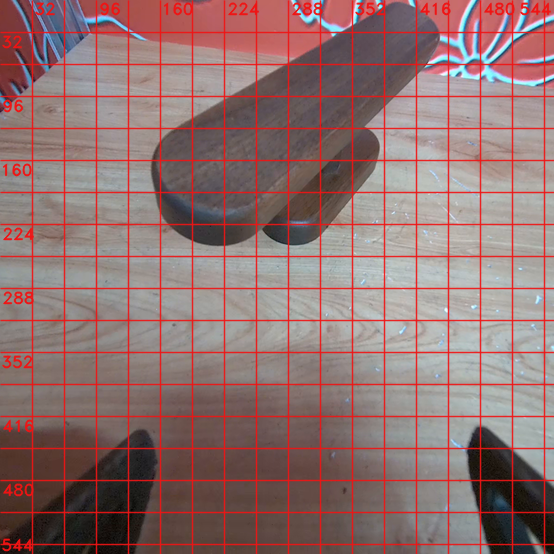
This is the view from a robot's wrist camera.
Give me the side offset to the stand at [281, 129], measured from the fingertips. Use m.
0.013 m left, roughly.
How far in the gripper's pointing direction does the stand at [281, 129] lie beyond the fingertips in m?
Around 0.093 m to go.
